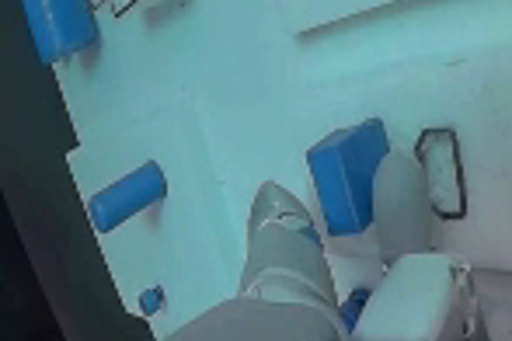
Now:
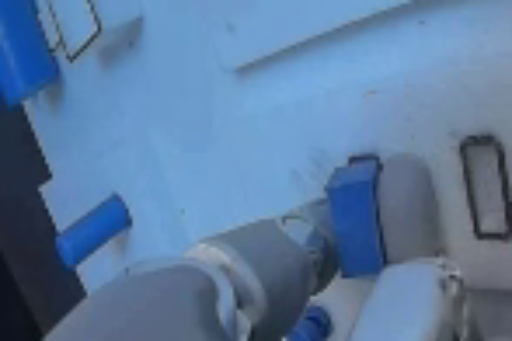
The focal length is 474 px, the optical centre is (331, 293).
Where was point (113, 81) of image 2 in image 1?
[158, 44]
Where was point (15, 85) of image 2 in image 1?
[52, 41]
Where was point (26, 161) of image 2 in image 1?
[52, 127]
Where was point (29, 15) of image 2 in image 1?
out of view
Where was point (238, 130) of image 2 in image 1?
[296, 98]
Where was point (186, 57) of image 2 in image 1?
[244, 19]
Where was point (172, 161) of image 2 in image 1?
[218, 130]
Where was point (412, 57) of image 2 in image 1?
[497, 31]
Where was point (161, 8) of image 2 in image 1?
out of view
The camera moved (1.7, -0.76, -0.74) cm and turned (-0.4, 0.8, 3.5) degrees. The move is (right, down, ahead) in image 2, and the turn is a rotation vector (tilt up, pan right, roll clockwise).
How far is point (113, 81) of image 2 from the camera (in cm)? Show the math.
Same point in image 1: (158, 44)
Lens distortion: too large to triangulate
Depth ≈ 20.7 cm
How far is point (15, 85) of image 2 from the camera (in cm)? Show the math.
Same point in image 1: (52, 41)
Lens distortion: too large to triangulate
Depth ≈ 21.0 cm
